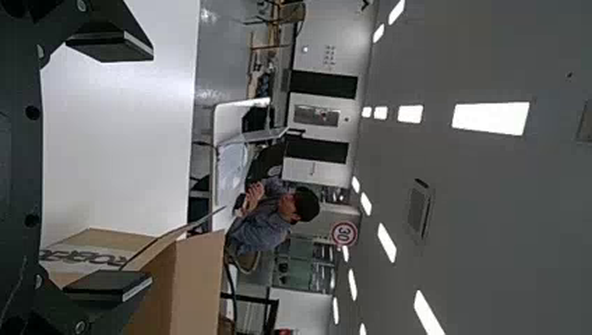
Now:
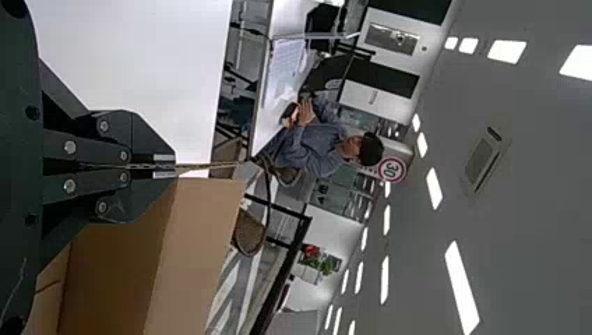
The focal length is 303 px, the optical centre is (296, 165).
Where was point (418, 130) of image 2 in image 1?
[359, 191]
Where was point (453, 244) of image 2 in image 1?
[418, 294]
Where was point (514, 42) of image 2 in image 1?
[414, 106]
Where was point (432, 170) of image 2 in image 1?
[380, 226]
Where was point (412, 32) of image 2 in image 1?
[333, 108]
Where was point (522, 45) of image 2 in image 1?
[420, 108]
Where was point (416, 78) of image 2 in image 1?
[346, 145]
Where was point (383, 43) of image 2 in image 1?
[310, 120]
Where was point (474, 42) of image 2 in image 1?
[384, 110]
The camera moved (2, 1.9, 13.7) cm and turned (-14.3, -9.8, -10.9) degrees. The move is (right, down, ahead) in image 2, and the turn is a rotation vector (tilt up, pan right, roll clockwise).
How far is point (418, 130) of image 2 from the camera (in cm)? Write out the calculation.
In image 1: (359, 191)
Lens distortion: small
Without the rotation = (359, 191) rotated by (14.3, 9.8, 10.9) degrees = (417, 132)
Parallax in y = 132 - 130 = 2 px, too small to triangulate
Depth by eye ~ 725.4 cm
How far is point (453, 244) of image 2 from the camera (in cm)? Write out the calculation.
In image 1: (418, 294)
Lens distortion: small
Without the rotation = (418, 294) rotated by (14.3, 9.8, 10.9) degrees = (449, 243)
Parallax in x = 449 - 453 = -4 px, too small to triangulate
Depth by eye ~ 375.7 cm
